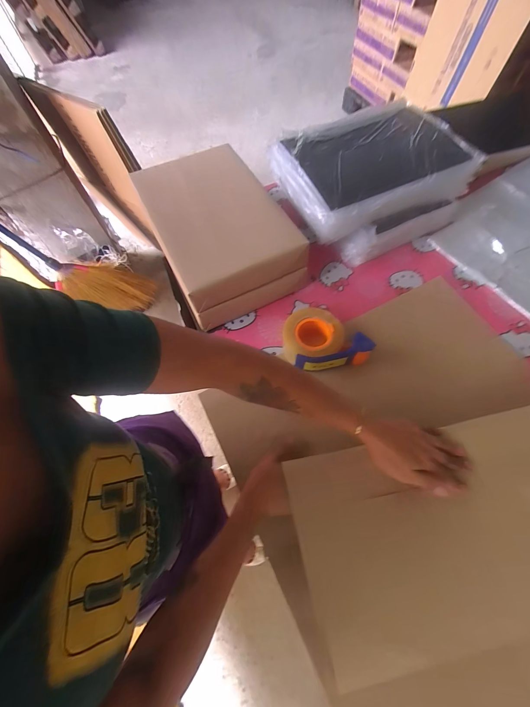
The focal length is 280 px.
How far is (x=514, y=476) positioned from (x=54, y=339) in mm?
645

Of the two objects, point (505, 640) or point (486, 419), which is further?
point (486, 419)

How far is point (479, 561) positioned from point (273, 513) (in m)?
0.331

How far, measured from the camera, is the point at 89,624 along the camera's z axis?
0.203 m

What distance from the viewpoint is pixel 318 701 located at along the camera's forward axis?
1011mm

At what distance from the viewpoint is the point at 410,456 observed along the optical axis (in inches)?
15.39

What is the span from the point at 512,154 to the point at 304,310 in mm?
871

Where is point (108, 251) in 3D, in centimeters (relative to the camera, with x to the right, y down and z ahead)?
(-81.7, -53.3, 145.4)

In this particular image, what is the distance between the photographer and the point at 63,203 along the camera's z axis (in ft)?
4.225

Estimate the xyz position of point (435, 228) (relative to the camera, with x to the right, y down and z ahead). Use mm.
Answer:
(447, -327, 731)

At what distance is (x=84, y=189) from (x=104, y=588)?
2.087 metres

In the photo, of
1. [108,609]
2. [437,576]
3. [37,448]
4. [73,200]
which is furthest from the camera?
[73,200]

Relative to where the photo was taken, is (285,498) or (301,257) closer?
(285,498)

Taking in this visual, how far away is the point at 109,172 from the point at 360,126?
1.128 metres

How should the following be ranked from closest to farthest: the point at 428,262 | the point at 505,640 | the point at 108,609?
the point at 108,609, the point at 505,640, the point at 428,262

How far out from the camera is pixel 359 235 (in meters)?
0.650

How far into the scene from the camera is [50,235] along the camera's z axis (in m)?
1.357

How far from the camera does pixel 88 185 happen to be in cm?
159.7

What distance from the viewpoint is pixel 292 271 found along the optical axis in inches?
23.53

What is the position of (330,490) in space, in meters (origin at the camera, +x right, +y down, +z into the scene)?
(0.109, 0.227, 0.464)

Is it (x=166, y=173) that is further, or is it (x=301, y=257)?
(x=166, y=173)

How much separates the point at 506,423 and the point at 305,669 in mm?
1226

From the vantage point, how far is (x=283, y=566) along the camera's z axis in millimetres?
435
